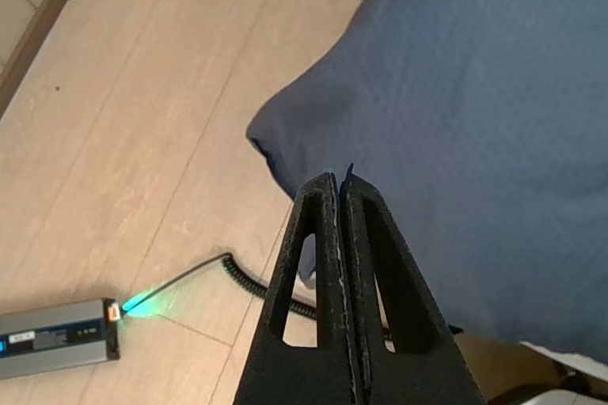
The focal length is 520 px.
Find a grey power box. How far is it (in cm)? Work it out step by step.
Pixel: (60, 337)
Edge pixels: (43, 308), (53, 370)
Size in the image = sqrt((53 - 43)^2 + (370 - 308)^2) = 63 px
Actual size ≈ 12.6 cm
Distance from the camera = focal length * actual size / size in the image = 520 * 12.6 / 63 = 104.0 cm
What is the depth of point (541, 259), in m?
0.349
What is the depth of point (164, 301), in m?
1.090
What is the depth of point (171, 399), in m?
1.003
